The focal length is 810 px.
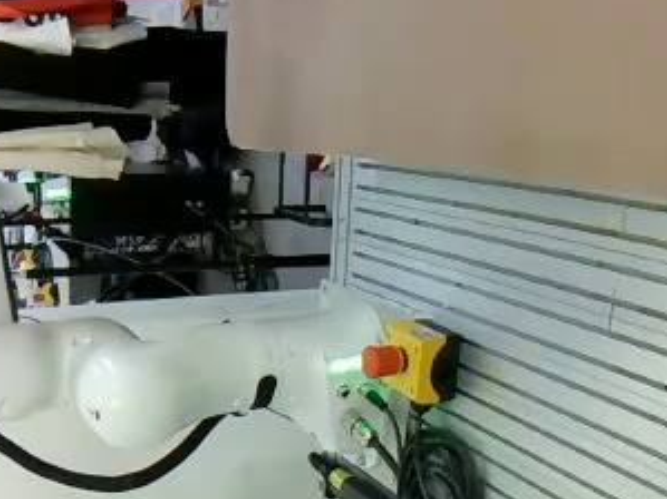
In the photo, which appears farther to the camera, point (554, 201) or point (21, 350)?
point (21, 350)

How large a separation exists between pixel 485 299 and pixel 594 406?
0.617 feet

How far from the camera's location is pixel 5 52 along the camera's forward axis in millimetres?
1840

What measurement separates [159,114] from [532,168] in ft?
5.403

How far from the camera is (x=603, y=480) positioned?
2.356 ft

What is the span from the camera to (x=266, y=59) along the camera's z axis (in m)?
1.002

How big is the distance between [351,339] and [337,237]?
0.651ft

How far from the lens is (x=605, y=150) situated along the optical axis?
1.763 feet

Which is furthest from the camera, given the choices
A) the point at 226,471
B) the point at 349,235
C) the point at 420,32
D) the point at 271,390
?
the point at 226,471

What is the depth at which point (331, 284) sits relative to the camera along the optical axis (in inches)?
45.74

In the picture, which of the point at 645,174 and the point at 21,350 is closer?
the point at 645,174

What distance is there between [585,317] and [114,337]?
49.9 centimetres

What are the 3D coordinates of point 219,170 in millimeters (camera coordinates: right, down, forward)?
(-479, -341, 3421)

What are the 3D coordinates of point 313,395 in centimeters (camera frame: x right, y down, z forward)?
(-2.5, 17.8, 98.3)

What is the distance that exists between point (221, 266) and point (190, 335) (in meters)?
2.411

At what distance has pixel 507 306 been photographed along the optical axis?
0.840 metres

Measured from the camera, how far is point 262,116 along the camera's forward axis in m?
1.029

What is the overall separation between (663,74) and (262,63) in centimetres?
62.2

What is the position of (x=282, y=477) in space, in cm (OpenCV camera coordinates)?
(-10.2, 45.2, 156.7)

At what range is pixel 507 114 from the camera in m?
0.627

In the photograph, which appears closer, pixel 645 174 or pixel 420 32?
pixel 645 174

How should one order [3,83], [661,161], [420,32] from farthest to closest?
[3,83] > [420,32] > [661,161]

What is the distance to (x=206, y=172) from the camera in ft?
11.083
